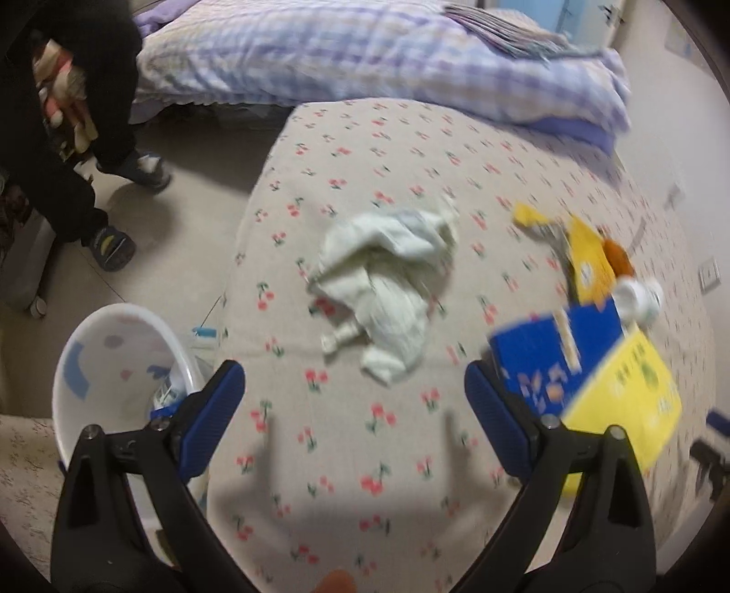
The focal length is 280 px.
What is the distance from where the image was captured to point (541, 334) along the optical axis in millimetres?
130

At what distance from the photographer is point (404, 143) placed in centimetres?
24.7

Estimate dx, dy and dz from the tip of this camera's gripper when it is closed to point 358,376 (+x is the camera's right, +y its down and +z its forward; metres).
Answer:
(0.003, 0.015, 0.022)

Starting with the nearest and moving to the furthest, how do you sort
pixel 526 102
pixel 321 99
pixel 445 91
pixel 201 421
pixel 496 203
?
pixel 201 421 → pixel 496 203 → pixel 526 102 → pixel 445 91 → pixel 321 99

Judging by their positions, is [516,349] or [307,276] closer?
[516,349]

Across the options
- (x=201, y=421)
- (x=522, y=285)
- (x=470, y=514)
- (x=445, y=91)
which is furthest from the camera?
(x=445, y=91)

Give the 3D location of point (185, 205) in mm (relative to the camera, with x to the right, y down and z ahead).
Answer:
(-442, -214, 618)

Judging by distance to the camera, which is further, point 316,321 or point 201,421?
point 316,321

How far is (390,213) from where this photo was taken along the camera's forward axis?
0.462ft

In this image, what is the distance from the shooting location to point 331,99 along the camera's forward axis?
14.64 inches

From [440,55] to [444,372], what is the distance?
37.1 centimetres

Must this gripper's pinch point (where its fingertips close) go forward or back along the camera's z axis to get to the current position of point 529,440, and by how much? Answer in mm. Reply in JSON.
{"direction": "back", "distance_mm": 71}

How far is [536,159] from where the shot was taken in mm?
256

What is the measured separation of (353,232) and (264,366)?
9.5 centimetres

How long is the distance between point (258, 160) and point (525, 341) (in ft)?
2.523

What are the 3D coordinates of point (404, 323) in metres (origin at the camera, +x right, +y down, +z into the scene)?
(0.025, 0.018, 0.141)

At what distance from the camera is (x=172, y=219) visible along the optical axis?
0.597 metres

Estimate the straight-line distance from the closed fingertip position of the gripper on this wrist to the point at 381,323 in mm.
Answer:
24

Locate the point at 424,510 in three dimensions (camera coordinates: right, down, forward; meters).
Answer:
(0.039, 0.124, 0.116)

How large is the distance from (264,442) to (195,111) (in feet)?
3.794

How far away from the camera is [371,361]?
0.485 ft

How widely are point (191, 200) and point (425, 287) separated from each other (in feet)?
2.295

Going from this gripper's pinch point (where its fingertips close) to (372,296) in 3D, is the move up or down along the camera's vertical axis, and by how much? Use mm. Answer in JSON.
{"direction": "up", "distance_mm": 30}

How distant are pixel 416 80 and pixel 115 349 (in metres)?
0.471

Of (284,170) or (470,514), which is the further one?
(284,170)

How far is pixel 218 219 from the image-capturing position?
0.598 m

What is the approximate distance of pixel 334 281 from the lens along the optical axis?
148 millimetres
